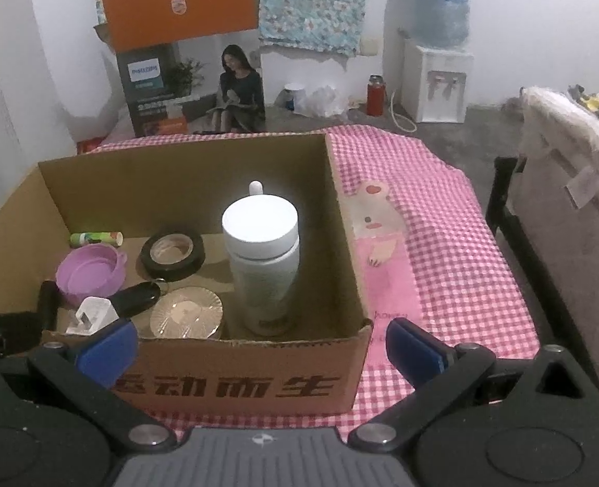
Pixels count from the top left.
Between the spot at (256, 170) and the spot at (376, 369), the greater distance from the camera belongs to the spot at (256, 170).
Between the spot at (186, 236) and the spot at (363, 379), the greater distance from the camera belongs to the spot at (186, 236).
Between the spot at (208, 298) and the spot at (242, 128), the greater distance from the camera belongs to the spot at (242, 128).
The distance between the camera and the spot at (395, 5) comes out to 1477 millimeters.
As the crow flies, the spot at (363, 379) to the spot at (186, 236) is 219 millimeters.
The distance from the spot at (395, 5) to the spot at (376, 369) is 1703 millimeters.
